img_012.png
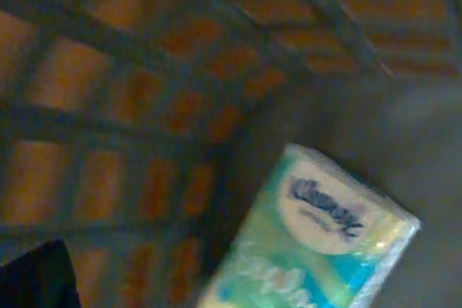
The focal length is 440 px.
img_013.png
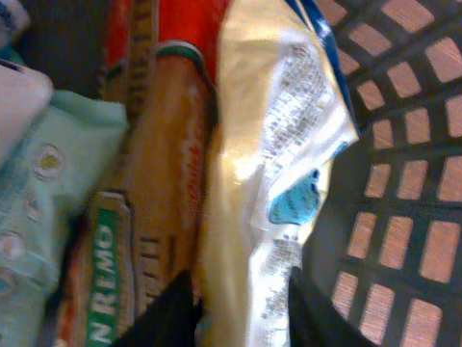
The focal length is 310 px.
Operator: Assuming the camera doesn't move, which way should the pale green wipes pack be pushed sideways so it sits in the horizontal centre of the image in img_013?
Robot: Right.
